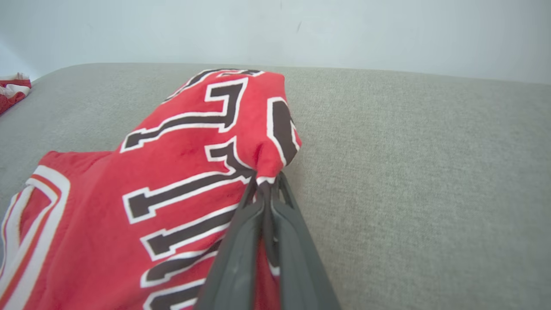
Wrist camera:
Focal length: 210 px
Operator: i need the depth for pixel column 442, row 259
Reply in plain English.
Robot: From the viewpoint of this photo, pixel column 442, row 259 is 10.1 cm away.
Operator: I want to know how far pixel column 308, row 101 is from the camera. Reply in plain English.
Robot: The distance from the camera to pixel column 308, row 101 is 19.9 cm.
Operator: As seen in the photo, which lies farther from the camera: pixel column 506, row 190 or pixel column 67, row 24? Reply in plain English.
Robot: Seen from the camera, of pixel column 506, row 190 and pixel column 67, row 24 the further one is pixel column 67, row 24.
